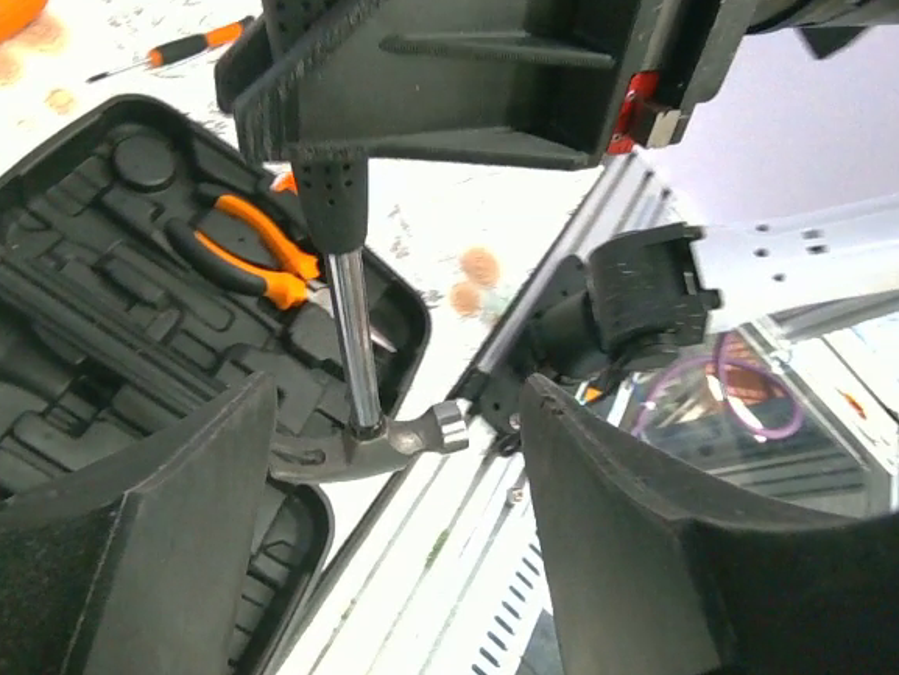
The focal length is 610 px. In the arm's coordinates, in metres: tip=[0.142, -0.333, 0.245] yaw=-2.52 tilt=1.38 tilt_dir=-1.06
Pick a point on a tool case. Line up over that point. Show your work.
Tool case: at (58, 353)
Going straight down, the gripper lands at: (188, 512)
Error right in the picture ≈ -0.081 m
Error up in the picture ≈ 0.068 m
Picture right, in the arm's axes = (cos(yaw), sin(yaw)) = (cos(-2.52), sin(-2.52)) = (-0.813, -0.582)
Picture up, in the arm's axes = (-sin(yaw), cos(yaw)) = (0.582, -0.813)
Move = error right * picture right + error up * picture up = -0.081 * (-0.813, -0.582) + 0.068 * (0.582, -0.813) = (0.105, -0.008) m
Target = tip + move = (0.142, -0.333) + (0.105, -0.008) = (0.247, -0.341) m
Distance to move = sqrt(0.105^2 + (-0.008)^2) = 0.105 m
Already lined up (within 0.02 m)? 0.105 >= 0.02, so no
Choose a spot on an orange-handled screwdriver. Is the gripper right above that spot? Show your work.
Orange-handled screwdriver: at (190, 45)
Going straight down, the gripper lands at: (188, 512)
Error right in the picture ≈ -0.055 m
Error up in the picture ≈ 0.315 m
Picture right, in the arm's axes = (cos(yaw), sin(yaw)) = (cos(-2.52), sin(-2.52)) = (-0.813, -0.582)
Picture up, in the arm's axes = (-sin(yaw), cos(yaw)) = (0.582, -0.813)
Move = error right * picture right + error up * picture up = -0.055 * (-0.813, -0.582) + 0.315 * (0.582, -0.813) = (0.228, -0.224) m
Target = tip + move = (0.142, -0.333) + (0.228, -0.224) = (0.370, -0.557) m
Distance to move = sqrt(0.228^2 + (-0.224)^2) = 0.320 m
Lined up (within 0.02 m)? 0.320 >= 0.02, so no
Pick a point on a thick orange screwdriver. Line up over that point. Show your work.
Thick orange screwdriver: at (10, 2)
Going straight down, the gripper lands at: (188, 512)
Error right in the picture ≈ -0.159 m
Error up in the picture ≈ 0.278 m
Picture right, in the arm's axes = (cos(yaw), sin(yaw)) = (cos(-2.52), sin(-2.52)) = (-0.813, -0.582)
Picture up, in the arm's axes = (-sin(yaw), cos(yaw)) = (0.582, -0.813)
Move = error right * picture right + error up * picture up = -0.159 * (-0.813, -0.582) + 0.278 * (0.582, -0.813) = (0.291, -0.133) m
Target = tip + move = (0.142, -0.333) + (0.291, -0.133) = (0.433, -0.466) m
Distance to move = sqrt(0.291^2 + (-0.133)^2) = 0.320 m
Already lined up (within 0.02 m)? 0.320 >= 0.02, so no
